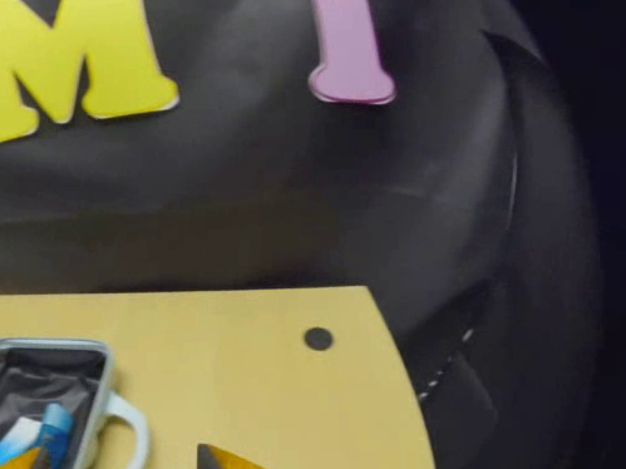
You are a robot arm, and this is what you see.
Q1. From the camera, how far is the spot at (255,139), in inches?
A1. Approximately 26 inches.

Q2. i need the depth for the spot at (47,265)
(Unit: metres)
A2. The camera is 0.65 metres from the spot at (47,265).

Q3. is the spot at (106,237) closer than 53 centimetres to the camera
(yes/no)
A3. No.

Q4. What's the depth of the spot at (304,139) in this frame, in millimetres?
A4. It's about 671 millimetres away.

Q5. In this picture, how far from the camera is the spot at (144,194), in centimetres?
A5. The camera is 65 centimetres from the spot at (144,194).

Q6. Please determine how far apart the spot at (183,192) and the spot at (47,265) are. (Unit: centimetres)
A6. ~31 centimetres

